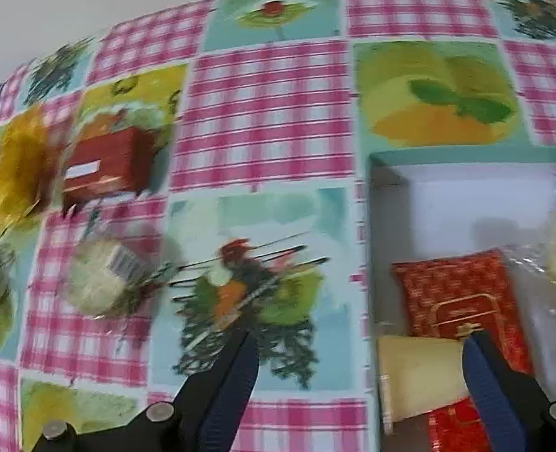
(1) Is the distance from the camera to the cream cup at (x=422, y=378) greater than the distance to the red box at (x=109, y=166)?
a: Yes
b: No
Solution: b
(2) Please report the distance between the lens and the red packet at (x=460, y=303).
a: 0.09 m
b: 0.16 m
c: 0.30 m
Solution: b
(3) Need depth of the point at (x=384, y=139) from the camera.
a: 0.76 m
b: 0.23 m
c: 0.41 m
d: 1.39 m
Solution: b
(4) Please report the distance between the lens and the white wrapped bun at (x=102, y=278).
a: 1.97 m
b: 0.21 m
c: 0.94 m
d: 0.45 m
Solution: b
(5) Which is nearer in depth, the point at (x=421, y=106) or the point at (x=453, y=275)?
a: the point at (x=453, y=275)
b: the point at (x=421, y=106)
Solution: a
